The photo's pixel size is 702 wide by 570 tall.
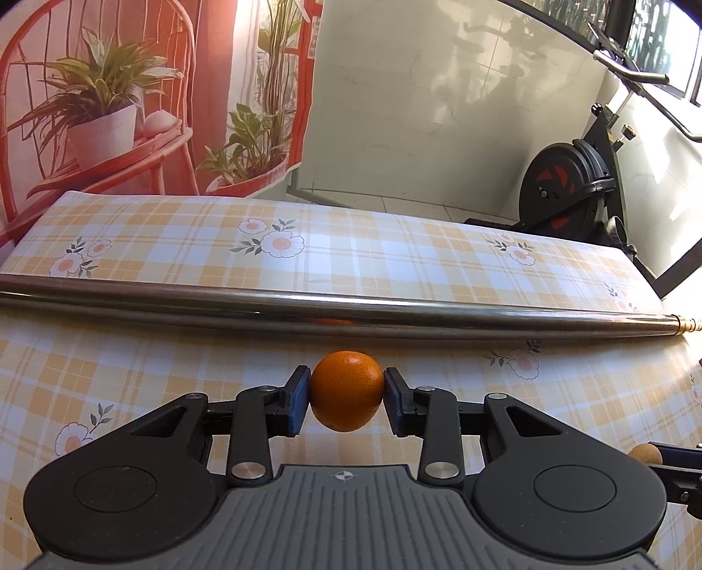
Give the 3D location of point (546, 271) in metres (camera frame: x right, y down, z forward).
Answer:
(0.235, -0.030, 0.331)

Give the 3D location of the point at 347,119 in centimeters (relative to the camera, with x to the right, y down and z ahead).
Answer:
(0.9, -65.4, 109.2)

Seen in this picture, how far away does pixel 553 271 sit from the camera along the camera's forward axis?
332 millimetres

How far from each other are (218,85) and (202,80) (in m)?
0.050

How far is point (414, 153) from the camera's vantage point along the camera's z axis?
1219 mm

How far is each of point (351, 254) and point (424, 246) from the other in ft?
0.263

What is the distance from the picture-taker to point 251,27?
0.536 m

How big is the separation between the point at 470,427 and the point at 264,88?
2.897 feet

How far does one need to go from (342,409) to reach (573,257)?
0.414 m

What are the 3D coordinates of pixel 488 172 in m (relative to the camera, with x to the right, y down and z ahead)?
(0.636, -0.553, 1.292)

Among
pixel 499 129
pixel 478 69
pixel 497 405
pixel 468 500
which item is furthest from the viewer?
pixel 499 129

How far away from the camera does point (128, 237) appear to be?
0.259 meters

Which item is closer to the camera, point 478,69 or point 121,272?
point 121,272

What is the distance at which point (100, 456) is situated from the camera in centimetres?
5.3

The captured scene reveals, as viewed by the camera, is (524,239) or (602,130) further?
(602,130)

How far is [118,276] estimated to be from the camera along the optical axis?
0.225m

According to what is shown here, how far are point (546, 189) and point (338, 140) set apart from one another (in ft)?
2.725

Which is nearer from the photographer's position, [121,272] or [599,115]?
[121,272]

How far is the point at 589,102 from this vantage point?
3.335ft

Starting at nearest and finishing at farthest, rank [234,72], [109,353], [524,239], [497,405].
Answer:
[497,405], [109,353], [524,239], [234,72]

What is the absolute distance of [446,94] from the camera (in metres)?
1.048

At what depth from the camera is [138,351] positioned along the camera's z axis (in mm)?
184

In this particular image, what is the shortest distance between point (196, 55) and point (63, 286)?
1.830 ft
